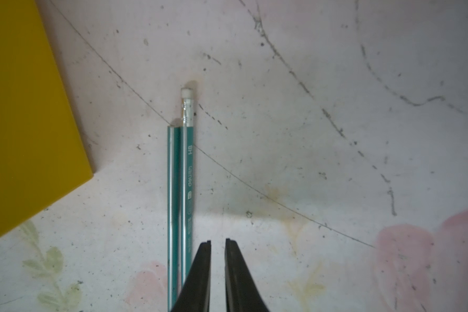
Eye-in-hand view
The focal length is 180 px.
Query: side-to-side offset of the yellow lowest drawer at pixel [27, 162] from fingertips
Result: 8.4 centimetres left
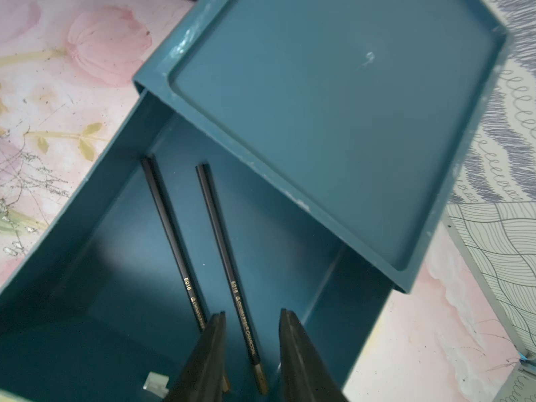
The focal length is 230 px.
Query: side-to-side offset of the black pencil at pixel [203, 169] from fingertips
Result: 3.7 centimetres left
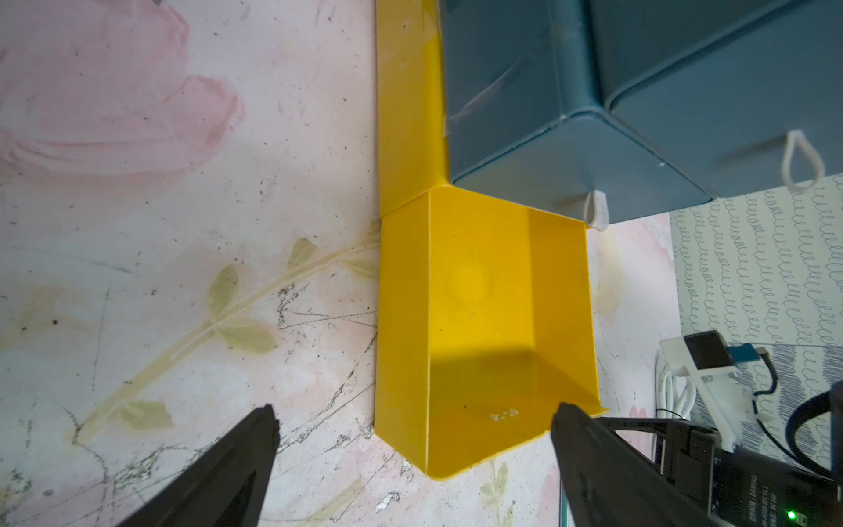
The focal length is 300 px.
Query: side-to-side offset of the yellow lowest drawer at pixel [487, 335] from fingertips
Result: 6.4 centimetres right
